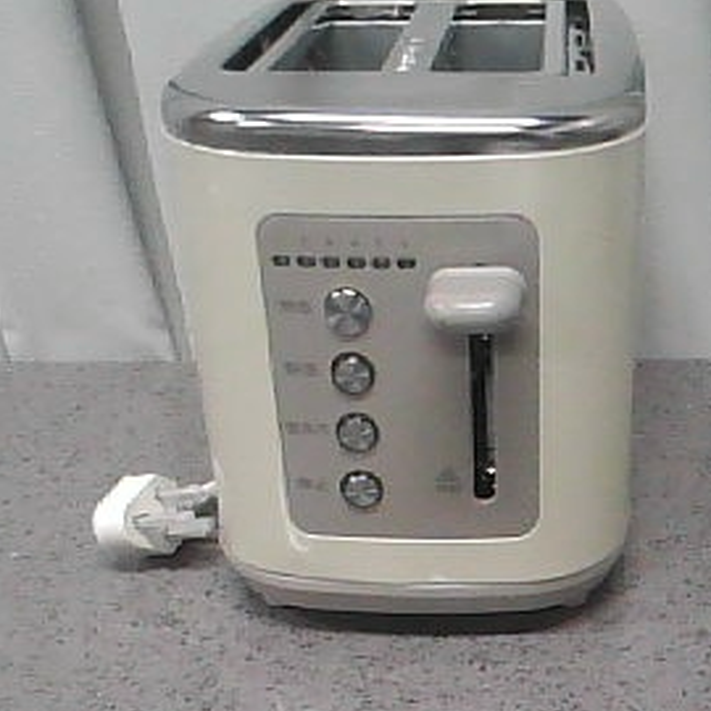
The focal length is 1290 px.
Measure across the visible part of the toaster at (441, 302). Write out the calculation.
Real size ~ 14.0 cm
Opposite edges: (188, 302), (633, 302)
Size in pixels = 633 - 188 = 445 px
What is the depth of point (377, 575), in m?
0.44
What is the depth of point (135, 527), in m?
0.49
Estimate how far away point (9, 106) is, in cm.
61.3
